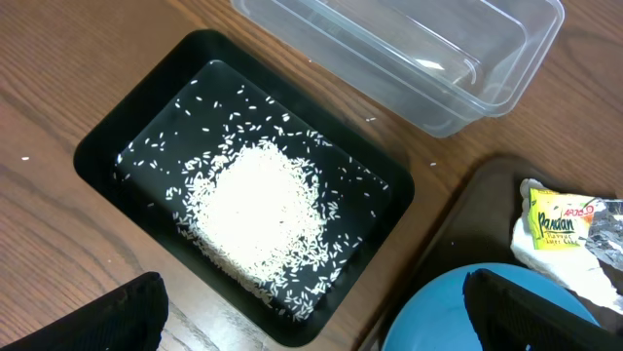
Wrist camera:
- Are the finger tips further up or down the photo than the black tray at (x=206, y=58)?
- down
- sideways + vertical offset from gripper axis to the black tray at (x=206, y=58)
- 11.6 centimetres left, then 3.7 centimetres up
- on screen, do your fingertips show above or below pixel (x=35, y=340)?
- above
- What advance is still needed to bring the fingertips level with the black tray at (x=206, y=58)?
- 29.1 centimetres
